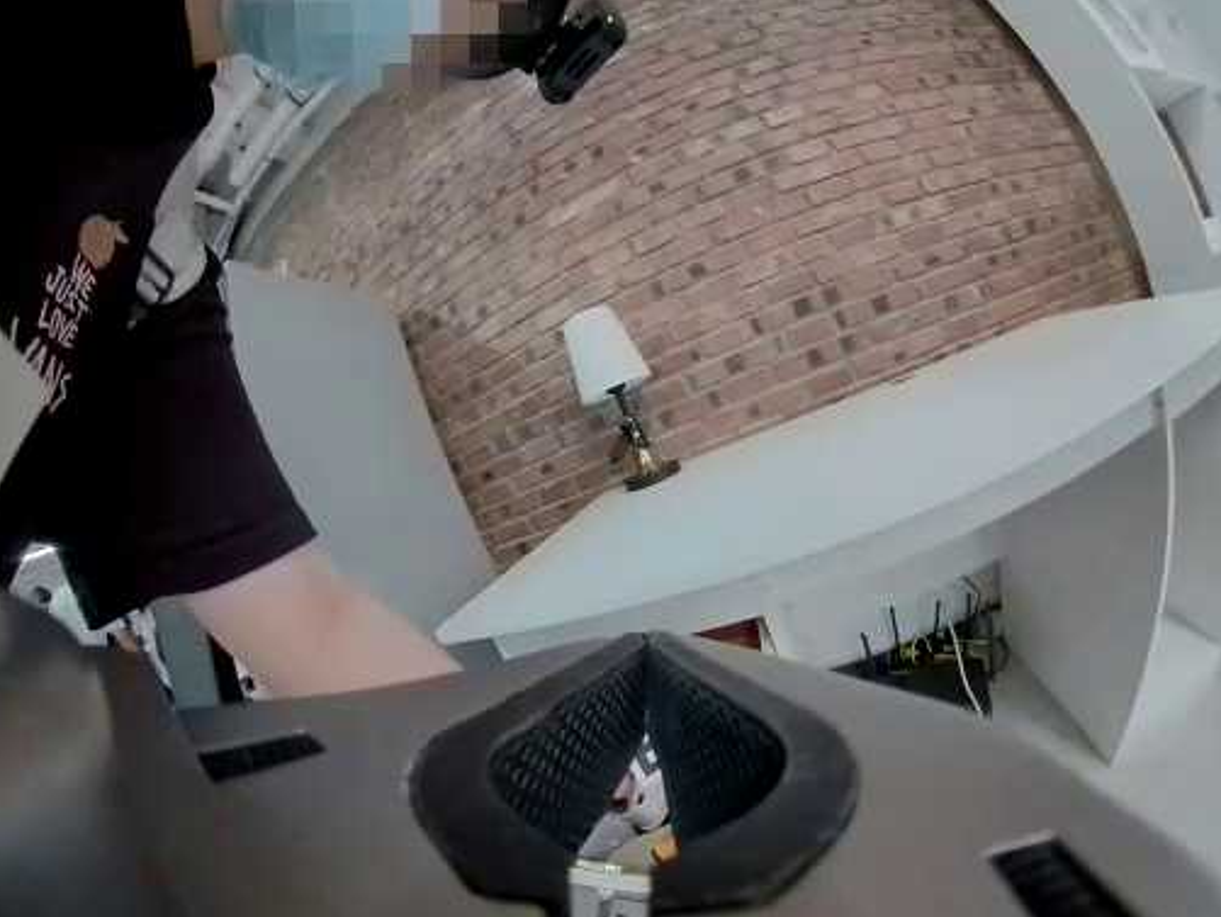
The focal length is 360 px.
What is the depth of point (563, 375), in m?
0.926
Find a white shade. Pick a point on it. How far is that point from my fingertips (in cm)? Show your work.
Where the fingertips would meet: at (618, 621), depth ≈ 10.7 cm
White shade: at (606, 363), depth ≈ 72.6 cm
Forward = object depth - fingertip depth = 72.6 - 10.7 = 61.9 cm
Right of the fingertips ≈ -6.3 cm
Down from the fingertips ≈ -22.9 cm
Distance = sqrt(forward^2 + right^2 + down^2) = sqrt(61.9^2 + (-6.3)^2 + (-22.9)^2) = 66.3 cm
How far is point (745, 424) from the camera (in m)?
0.849
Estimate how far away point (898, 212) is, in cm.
68.7
